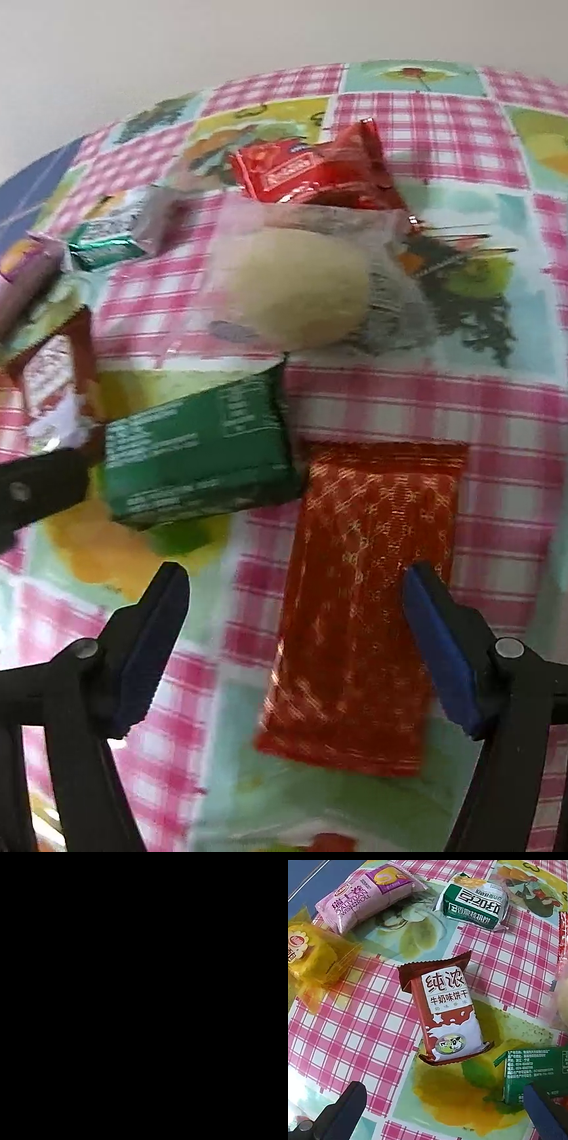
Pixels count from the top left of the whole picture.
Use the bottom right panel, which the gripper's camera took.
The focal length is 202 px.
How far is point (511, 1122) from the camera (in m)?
0.153
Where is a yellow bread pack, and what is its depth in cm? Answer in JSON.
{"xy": [309, 955], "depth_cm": 12.6}
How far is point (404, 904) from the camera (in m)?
0.183
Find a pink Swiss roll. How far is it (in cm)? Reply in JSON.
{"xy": [365, 897], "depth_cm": 14.7}
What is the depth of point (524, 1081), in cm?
13.5
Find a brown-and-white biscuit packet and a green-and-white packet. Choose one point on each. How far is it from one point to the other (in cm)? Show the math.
Brown-and-white biscuit packet: pixel (445, 1013), depth ≈ 13.9 cm
Green-and-white packet: pixel (473, 903), depth ≈ 15.9 cm
Gap across the image ≈ 10.8 cm
Depth gap = 15.9 − 13.9 = 2.0 cm
Total distance = √(gap across the image² + depth gap²) = √(10.8² + 2.0²) = 11.0 cm
